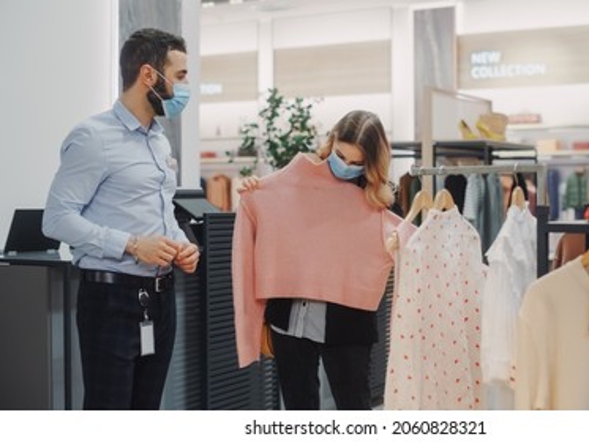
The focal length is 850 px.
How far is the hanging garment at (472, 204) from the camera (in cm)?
461.3
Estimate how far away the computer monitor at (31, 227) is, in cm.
326.6
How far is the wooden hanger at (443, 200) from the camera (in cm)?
228.3
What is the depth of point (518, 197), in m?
2.17
